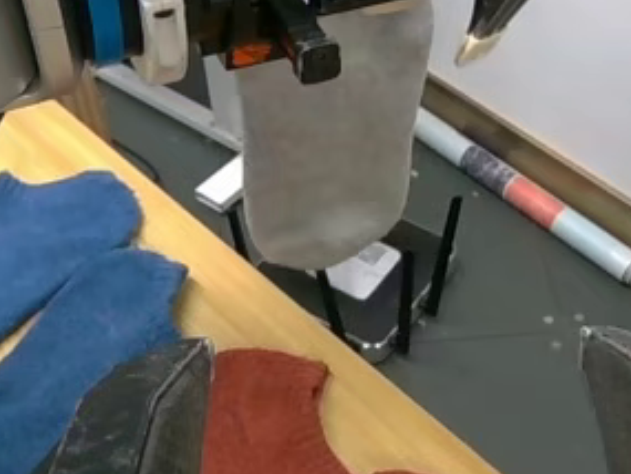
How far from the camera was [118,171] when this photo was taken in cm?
51.4

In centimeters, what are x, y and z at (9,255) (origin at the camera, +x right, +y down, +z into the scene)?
(-16.4, 1.0, 46.4)

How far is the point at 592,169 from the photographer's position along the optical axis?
1248 millimetres

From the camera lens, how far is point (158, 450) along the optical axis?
0.243ft

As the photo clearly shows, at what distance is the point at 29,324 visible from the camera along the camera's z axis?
0.441m

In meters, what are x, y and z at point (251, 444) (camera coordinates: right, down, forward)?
(-0.028, 0.091, 0.378)

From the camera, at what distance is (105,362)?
41.2 centimetres

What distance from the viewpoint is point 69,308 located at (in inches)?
17.06

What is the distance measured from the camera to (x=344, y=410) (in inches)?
15.56

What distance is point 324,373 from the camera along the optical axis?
40.3cm

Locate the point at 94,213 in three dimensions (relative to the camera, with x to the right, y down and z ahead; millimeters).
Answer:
(-123, -13, 481)

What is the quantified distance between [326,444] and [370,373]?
46mm

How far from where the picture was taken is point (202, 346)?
0.099 meters
